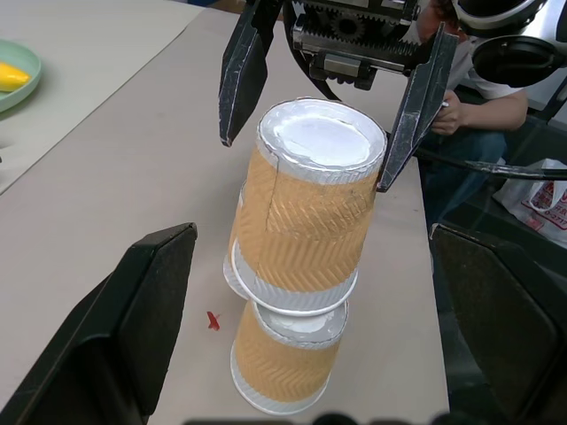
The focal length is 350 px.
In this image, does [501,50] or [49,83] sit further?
[49,83]

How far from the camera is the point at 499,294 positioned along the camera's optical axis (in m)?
0.07

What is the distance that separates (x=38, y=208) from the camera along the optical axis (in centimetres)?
30.2

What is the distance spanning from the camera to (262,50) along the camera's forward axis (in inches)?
6.64

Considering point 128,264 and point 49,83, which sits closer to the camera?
point 128,264

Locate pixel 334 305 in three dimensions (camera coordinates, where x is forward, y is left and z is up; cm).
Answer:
(17.3, -2.6, -4.5)

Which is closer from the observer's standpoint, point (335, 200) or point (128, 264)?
point (128, 264)

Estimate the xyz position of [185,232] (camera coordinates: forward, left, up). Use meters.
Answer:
(0.093, 0.026, -0.005)

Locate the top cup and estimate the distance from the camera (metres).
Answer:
(301, 221), 0.136 metres

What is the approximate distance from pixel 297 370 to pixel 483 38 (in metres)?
0.29

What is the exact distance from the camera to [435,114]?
13.2cm

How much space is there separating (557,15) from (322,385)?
0.32m

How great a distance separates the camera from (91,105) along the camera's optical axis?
414 millimetres

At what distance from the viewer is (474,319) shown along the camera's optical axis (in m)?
0.08

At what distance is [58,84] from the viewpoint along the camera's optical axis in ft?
1.43

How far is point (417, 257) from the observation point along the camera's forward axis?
318 millimetres

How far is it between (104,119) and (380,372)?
0.38m

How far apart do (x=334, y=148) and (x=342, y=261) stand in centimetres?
5.1
